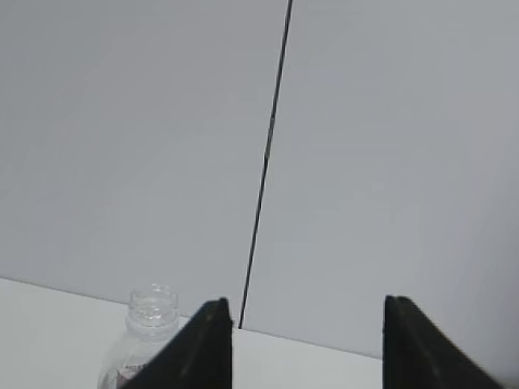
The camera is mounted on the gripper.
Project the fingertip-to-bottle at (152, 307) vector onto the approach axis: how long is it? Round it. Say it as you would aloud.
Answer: Eighteen centimetres
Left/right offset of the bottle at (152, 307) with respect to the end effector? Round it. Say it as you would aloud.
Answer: Left: nine centimetres
